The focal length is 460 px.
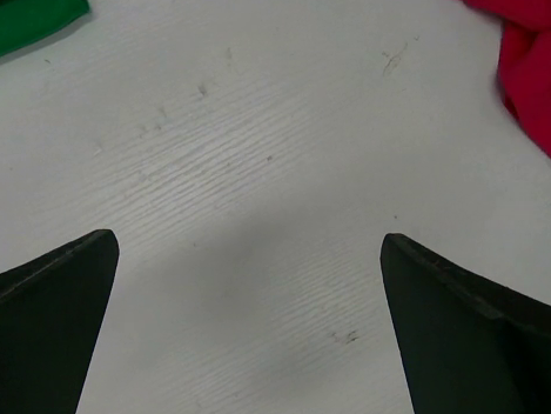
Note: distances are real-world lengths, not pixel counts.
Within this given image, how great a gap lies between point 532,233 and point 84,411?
1.055 feet

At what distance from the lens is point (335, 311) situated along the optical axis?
308 millimetres

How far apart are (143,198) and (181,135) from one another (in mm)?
47

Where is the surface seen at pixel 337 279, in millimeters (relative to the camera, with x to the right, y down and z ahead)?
(41, 48, 308)

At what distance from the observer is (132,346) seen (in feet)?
0.975

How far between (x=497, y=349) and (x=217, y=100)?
252mm

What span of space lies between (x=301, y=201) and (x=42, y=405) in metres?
0.219

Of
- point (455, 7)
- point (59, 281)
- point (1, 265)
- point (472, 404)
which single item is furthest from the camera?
point (455, 7)

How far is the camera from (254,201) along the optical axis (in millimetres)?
303

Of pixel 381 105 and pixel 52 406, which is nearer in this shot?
pixel 52 406

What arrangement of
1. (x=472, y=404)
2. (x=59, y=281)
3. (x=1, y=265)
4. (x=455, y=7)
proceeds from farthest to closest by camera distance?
(x=455, y=7)
(x=1, y=265)
(x=59, y=281)
(x=472, y=404)

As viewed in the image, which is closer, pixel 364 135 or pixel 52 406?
pixel 52 406

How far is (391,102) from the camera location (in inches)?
12.20

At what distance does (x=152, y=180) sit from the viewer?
0.976ft

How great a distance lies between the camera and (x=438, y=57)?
312mm

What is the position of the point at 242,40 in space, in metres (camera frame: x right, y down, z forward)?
(-0.022, -0.111, 0.301)

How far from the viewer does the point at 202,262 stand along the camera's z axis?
301 mm

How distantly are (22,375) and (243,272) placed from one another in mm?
211

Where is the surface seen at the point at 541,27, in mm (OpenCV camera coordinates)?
(171, -115, 292)

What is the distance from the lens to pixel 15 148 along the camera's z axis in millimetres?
290

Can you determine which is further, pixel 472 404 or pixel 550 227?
pixel 550 227

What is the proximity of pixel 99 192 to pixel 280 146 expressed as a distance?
0.399 feet

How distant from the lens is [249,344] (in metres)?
0.303
